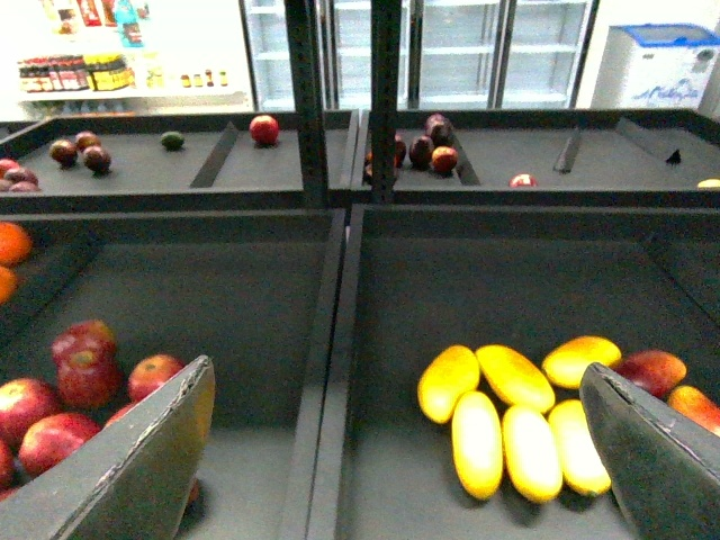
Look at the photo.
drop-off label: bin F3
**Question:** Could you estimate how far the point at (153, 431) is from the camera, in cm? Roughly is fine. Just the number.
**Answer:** 7

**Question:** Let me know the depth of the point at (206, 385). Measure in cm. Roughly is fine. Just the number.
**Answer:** 9

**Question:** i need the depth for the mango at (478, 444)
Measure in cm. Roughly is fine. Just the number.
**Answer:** 48

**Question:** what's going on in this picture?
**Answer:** a gripper is held over dark produce bins with fruit in them, in what looks like a shop with shelves and glass-door fridges at the back.

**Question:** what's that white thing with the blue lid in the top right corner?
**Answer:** it looks like a chest freezer.

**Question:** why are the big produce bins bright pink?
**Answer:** they're not pink, they're black or dark grey

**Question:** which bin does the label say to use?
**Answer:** bin F3

